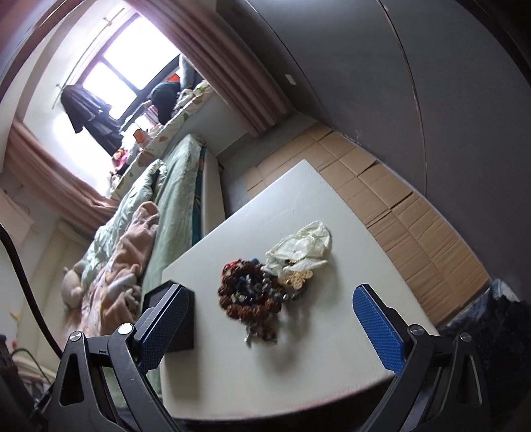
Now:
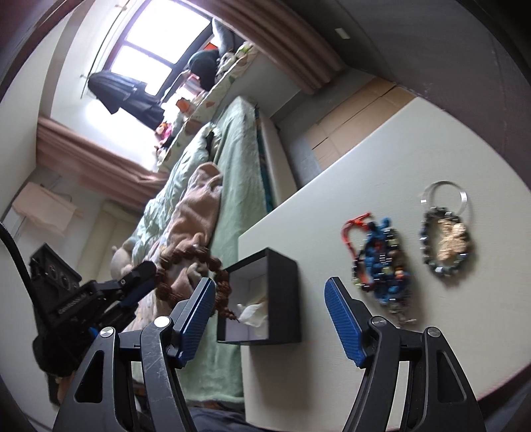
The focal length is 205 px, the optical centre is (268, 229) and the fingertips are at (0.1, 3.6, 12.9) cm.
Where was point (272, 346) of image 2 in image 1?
[176, 352]
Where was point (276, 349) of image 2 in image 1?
[179, 354]
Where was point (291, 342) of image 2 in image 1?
[188, 348]
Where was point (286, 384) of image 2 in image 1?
[185, 380]
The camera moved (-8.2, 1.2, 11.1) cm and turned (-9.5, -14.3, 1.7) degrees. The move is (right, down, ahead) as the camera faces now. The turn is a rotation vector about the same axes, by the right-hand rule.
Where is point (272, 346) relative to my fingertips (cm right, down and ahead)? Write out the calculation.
Same point in image 1: (176, 352)
Lens distortion: too large to triangulate
Estimated depth ≈ 24.5 cm
Right of the camera ≈ 0.5 cm
Down from the camera ≈ 15.8 cm
From the fingertips = (right, down, depth) - fingertips = (0.5, 15.8, 24.5) - (0.1, 3.6, 12.9) = (0.4, 12.2, 11.6) cm
Between the fingers? no
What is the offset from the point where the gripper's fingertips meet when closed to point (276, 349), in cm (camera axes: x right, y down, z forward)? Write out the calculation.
Same point in image 1: (179, 354)
Lens distortion: too large to triangulate
Estimated depth ≈ 23.7 cm
Right of the camera ≈ 1.1 cm
Down from the camera ≈ 15.8 cm
From the fingertips = (right, down, depth) - fingertips = (1.1, 15.8, 23.7) - (0.1, 3.6, 12.9) = (1.0, 12.2, 10.8) cm
Between the fingers? no
